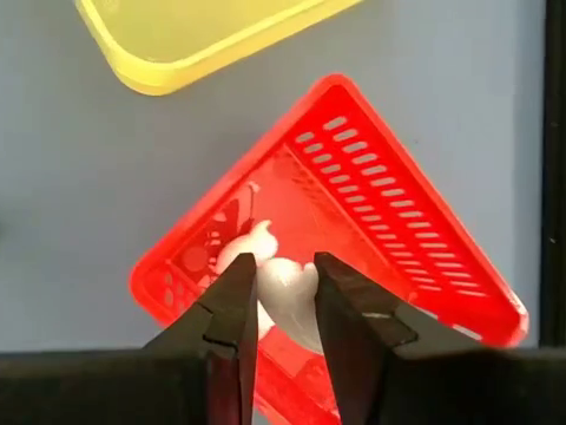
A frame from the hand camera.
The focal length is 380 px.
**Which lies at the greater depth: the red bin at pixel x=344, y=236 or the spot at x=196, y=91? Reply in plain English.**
Checking the red bin at pixel x=344, y=236 against the spot at x=196, y=91, the farther from the camera turns out to be the red bin at pixel x=344, y=236.

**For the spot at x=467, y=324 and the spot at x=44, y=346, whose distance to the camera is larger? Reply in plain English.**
Comparing how far the spot at x=467, y=324 and the spot at x=44, y=346 are from the camera, the farther is the spot at x=467, y=324.

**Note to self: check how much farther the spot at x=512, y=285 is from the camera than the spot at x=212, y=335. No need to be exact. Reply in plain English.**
The camera's distance to the spot at x=512, y=285 is greater than its distance to the spot at x=212, y=335 by 21cm.

